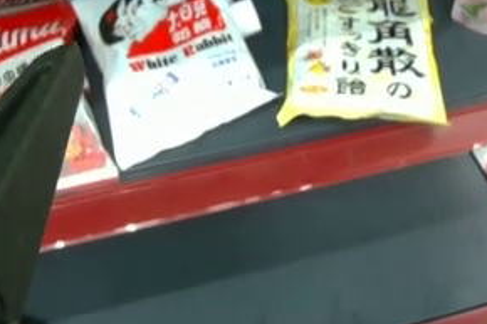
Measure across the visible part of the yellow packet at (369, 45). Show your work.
Real size ≈ 12.3 cm
Endpoints: (287, 47), (431, 45)
Apparent size = √((431 - 287)² + (47 - 45)²) = 144 px
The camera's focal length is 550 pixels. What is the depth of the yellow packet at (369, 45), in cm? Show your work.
Depth = focal length × real size / apparent size = 550 × 12.3 / 144 = 47.0 cm
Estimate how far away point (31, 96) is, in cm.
10.7
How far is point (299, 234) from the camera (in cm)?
80.0
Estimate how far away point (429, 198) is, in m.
0.835
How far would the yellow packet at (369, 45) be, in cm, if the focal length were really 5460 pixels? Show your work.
Depth = focal length × real size / apparent size = 5460 × 12.3 / 144 = 466.4 cm
